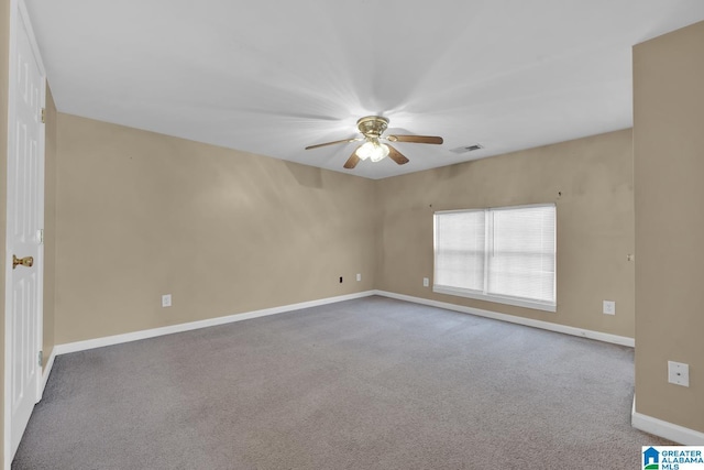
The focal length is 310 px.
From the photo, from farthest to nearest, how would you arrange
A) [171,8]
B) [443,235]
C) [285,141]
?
1. [443,235]
2. [285,141]
3. [171,8]

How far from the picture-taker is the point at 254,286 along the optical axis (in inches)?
166

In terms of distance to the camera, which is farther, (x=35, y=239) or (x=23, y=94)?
(x=35, y=239)

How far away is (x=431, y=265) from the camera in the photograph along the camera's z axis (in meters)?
4.98

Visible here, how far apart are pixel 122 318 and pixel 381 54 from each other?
345 cm

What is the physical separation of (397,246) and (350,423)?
3871 mm

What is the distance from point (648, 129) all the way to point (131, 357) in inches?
165

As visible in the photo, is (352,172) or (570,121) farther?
(352,172)

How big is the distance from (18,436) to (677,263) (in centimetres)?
361

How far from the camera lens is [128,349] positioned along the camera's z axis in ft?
9.84

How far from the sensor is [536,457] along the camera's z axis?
1563 millimetres

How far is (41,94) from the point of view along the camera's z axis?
209cm

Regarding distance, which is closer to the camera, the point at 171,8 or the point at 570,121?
the point at 171,8

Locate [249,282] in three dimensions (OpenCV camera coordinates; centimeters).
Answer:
(-137, 63, 416)

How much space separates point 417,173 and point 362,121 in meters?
2.49

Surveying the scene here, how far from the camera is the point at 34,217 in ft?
6.46

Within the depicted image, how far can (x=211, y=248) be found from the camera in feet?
12.6

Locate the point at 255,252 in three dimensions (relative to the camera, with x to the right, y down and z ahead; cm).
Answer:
(-131, 24, 424)

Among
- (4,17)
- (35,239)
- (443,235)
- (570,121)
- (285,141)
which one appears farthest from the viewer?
(443,235)

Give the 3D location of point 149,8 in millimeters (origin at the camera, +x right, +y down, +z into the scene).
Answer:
(-1035, -1155, 1590)

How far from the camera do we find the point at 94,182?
3.06 metres

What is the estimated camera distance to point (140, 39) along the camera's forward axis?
5.99 ft

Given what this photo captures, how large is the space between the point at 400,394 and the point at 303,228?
3.06m
